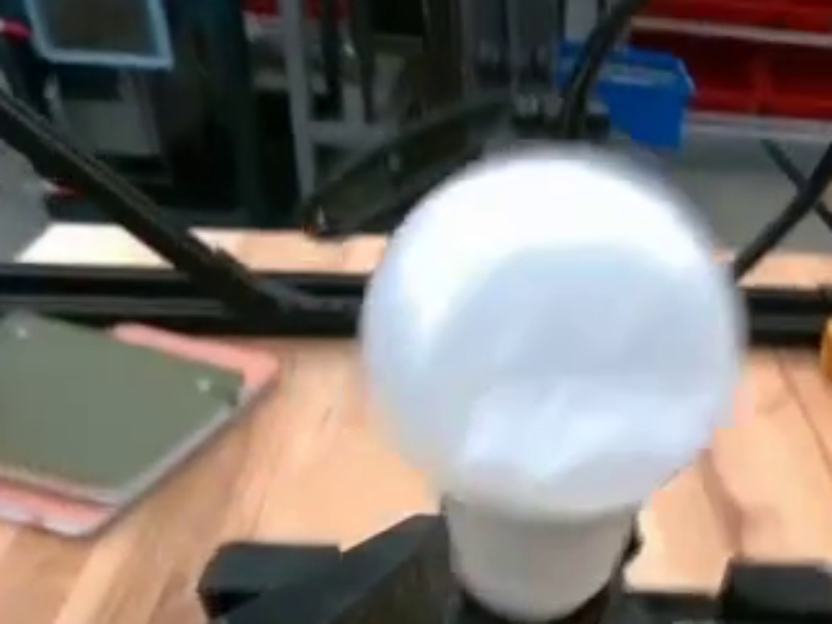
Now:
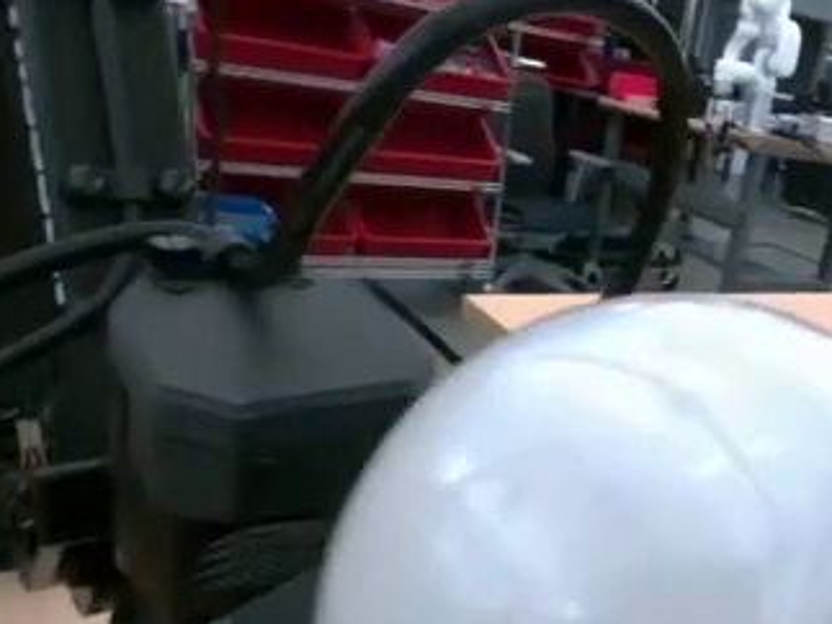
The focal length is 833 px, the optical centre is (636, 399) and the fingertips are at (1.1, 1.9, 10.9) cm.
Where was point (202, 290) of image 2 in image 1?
[536, 143]
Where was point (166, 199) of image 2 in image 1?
[538, 69]
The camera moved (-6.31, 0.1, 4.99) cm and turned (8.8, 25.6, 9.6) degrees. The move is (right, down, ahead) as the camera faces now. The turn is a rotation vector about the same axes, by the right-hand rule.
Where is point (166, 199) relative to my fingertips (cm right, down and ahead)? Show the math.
In image 1: (538, 69)
Lens distortion: small
Without the rotation = (538, 69) rotated by (-8.8, -25.6, -9.6) degrees = (72, 222)
Disparity in x = 72 − 166 = -94 px
Pixels from centre = 72 − 636 = -564 px
Depth = (focal length × move right − pixels from centre × move ahead) / disparity = (833 × (-6.31) − (-564) × 4.99) / (-94) = (-5256.23 − (-2814.36)) / (-94) = -2441.87 / (-94) = 26.0 cm
Right of the camera ≈ -14.8 cm
Down from the camera ≈ -6.3 cm
Offset = (right, down, depth) − fingertips = (-14.8, -6.3, 26.0) − (1.1, 1.9, 10.9) = (-15.9, -8.2, 15.1) cm
Is that point where the fingertips would close? no
